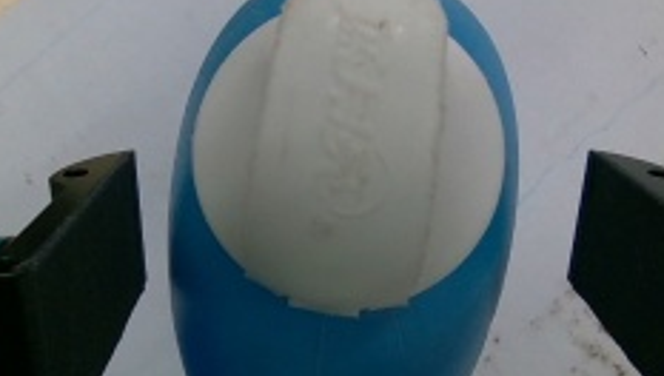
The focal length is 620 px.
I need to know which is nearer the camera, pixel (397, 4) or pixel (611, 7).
Pixel (397, 4)
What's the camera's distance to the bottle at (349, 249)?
5.7 centimetres
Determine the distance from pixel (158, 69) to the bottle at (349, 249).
22.2 centimetres
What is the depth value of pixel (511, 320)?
24.9 centimetres
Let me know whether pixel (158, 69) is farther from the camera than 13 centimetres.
Yes
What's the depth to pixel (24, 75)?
25.8 centimetres
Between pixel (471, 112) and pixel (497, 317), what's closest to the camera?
Pixel (471, 112)
